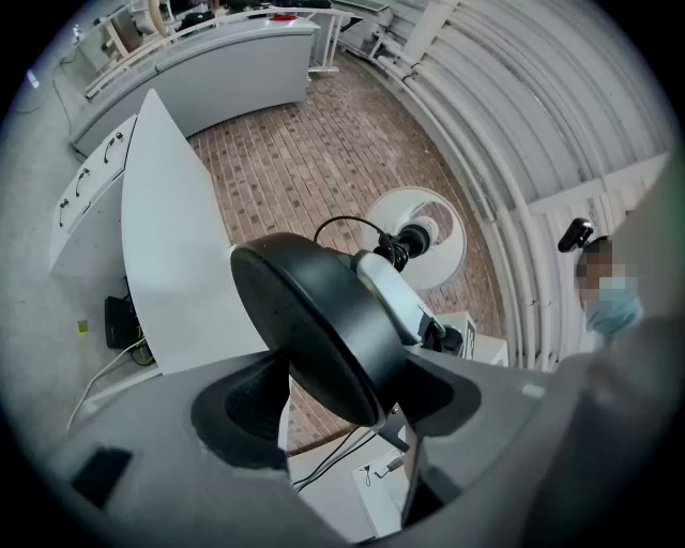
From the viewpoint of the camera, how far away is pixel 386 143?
1012mm

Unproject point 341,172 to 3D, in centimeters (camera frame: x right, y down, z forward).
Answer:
(-0.5, -60.7, 90.1)

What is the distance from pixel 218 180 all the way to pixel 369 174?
3.027ft

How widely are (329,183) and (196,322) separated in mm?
903

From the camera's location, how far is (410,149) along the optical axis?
1065mm

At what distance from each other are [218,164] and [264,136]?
1.126 feet

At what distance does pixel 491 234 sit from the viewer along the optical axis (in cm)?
115.9

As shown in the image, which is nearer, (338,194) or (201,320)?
(201,320)

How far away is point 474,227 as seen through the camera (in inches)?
45.72

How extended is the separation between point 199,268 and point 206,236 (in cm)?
18.1

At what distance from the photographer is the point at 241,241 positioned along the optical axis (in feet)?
2.438

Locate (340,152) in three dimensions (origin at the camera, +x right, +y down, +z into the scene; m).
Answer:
(-0.012, -0.778, 0.914)

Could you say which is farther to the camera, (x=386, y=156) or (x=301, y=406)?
(x=386, y=156)

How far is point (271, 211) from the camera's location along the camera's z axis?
0.790 meters

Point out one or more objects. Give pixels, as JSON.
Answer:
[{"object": "black disc", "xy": [310, 321]}]

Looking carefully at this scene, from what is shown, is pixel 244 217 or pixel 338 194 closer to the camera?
pixel 244 217

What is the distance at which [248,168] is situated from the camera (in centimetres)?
77.3

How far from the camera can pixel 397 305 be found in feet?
0.381
